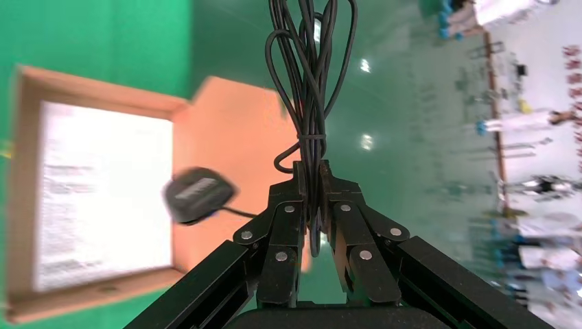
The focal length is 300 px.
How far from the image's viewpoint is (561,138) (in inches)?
137.40

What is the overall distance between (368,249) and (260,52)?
56.6 cm

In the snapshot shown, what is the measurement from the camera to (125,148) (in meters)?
0.387

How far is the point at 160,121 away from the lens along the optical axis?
0.426 m

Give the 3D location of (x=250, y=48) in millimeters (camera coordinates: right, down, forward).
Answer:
(-80, -228, 569)

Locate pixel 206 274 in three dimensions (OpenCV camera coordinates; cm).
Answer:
(-2.4, 3.0, 8.5)

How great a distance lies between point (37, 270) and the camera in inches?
12.30

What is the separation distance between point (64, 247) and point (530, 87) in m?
4.652

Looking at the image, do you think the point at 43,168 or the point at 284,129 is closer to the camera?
the point at 43,168

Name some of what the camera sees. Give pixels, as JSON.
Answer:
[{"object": "mouse", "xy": [199, 196]}]

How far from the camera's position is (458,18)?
10.482ft

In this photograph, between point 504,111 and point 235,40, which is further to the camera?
point 504,111

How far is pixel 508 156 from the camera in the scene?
3816 millimetres

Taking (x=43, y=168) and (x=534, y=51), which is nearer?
(x=43, y=168)

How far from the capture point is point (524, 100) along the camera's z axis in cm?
363.9

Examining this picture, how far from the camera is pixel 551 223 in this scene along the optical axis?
3532mm

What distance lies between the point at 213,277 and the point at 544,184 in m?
4.684

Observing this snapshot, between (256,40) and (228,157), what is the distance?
27.1 centimetres
